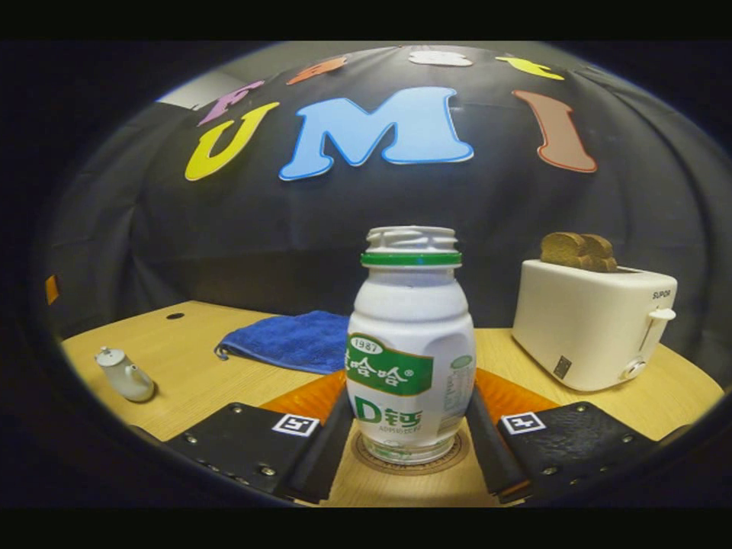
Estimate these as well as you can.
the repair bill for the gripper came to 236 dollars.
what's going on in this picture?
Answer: a fisheye view shows a gripper around a white plastic bottle on a wooden table, with various household items nearby and colorful letters on a dark backdrop.
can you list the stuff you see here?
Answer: bottle, toaster with bread, blue cloth, small white pot, gripper fingers, table, colorful letters
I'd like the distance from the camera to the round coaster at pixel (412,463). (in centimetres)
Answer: Somewhere near 9.0 cm.
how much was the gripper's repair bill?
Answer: it was 236 dollars.
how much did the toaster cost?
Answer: there's no way to tell the toaster's price from the photo.
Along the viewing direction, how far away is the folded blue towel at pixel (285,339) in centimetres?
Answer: About 29.8 cm from the camera.
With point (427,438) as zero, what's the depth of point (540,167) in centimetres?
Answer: Point (540,167) is farther by 17.0 cm.
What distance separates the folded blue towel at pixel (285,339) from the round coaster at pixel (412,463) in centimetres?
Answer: Roughly 25.2 cm in a straight line.
